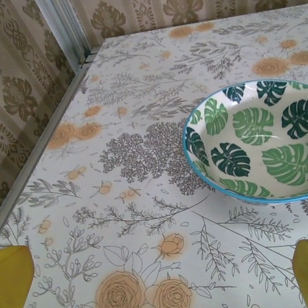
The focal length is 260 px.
Say how far the tool tip is from the leaf bowl at (x=275, y=140). 0.185 m
